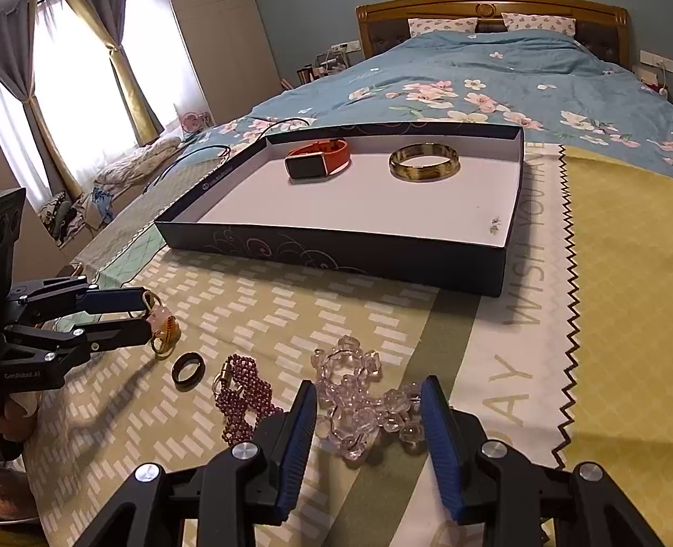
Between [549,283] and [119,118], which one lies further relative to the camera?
[119,118]

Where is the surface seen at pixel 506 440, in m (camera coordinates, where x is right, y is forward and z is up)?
(0.063, 0.100, -0.061)

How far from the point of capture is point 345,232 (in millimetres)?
173

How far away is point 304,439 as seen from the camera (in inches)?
3.64

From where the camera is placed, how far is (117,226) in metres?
0.423

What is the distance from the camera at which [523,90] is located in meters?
0.732

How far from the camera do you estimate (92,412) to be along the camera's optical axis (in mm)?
167

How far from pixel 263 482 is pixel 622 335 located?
0.161 m

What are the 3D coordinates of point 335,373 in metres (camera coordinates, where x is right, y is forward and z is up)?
(-0.001, 0.145, -0.045)

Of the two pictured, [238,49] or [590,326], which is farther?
[238,49]

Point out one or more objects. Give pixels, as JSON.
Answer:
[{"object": "clear crystal bracelet", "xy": [359, 404]}]

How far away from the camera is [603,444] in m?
0.082

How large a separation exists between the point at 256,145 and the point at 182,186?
0.147m

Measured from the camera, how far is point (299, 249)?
0.201 meters

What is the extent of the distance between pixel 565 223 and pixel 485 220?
0.057 meters

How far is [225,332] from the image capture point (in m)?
0.188

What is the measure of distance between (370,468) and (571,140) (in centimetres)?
59.7

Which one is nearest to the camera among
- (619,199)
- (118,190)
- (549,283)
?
(549,283)
